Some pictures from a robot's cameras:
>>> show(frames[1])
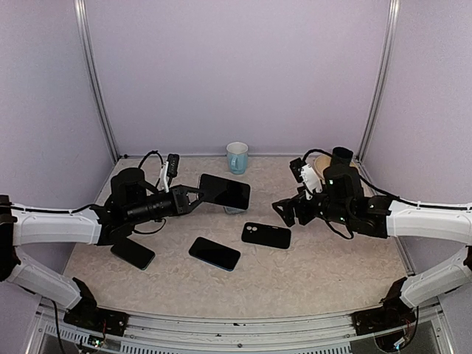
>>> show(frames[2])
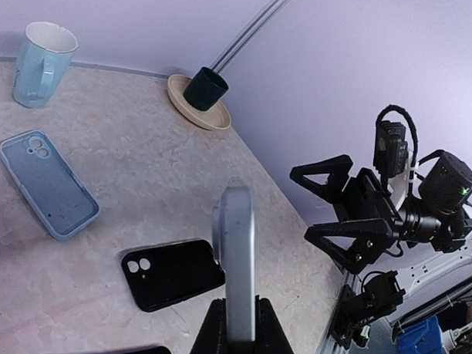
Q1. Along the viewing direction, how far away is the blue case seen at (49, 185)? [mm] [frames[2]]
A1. 279

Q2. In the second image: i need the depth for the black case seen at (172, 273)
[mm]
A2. 334

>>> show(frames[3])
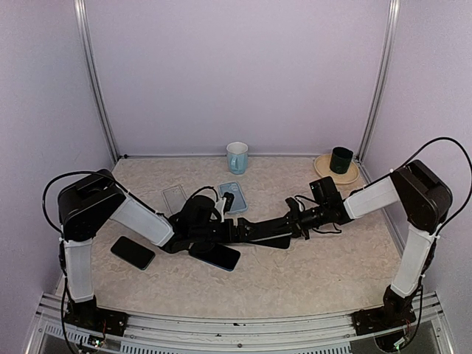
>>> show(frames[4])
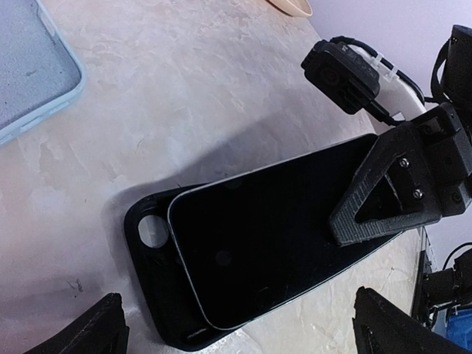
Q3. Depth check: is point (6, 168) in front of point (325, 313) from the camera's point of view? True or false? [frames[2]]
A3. true

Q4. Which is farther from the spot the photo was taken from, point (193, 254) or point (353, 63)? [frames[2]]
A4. point (353, 63)

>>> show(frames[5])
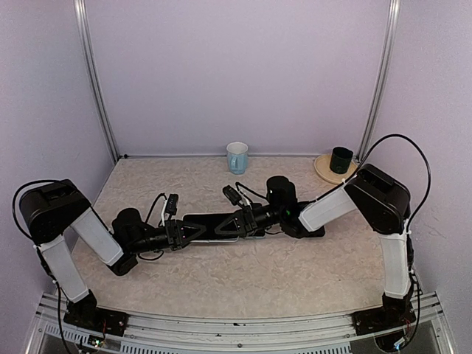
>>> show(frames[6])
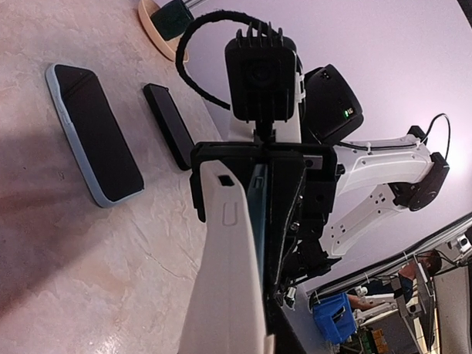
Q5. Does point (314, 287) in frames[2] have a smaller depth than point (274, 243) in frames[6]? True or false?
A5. false

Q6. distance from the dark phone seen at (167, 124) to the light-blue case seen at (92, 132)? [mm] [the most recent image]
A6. 177

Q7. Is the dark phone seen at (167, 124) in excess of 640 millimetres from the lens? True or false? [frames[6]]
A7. false

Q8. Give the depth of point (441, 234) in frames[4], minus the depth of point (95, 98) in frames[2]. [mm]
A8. 102

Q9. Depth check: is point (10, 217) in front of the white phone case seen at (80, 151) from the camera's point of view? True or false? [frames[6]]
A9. true

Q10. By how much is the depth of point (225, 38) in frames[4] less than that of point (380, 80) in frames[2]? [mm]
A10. 386

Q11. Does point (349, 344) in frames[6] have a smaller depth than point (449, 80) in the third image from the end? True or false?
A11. false

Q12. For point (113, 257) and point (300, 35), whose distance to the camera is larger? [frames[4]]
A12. point (300, 35)

